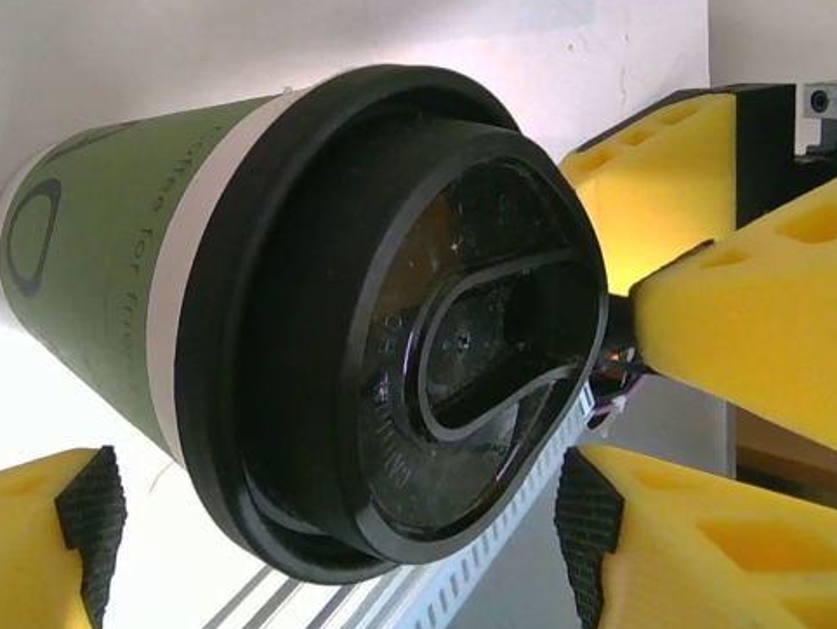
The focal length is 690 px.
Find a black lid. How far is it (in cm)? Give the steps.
Location: (415, 322)
Edge pixels: (239, 537), (513, 126)
Size in pixels = sqrt((513 - 239)^2 + (537 - 126)^2) = 494 px
Physical size ≈ 7.3 cm
Depth = focal length * physical size / size in pixels = 690 * 7.3 / 494 = 10.2 cm
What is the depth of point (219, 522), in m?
0.099
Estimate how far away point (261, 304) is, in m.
0.094
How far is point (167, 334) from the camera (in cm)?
9.9
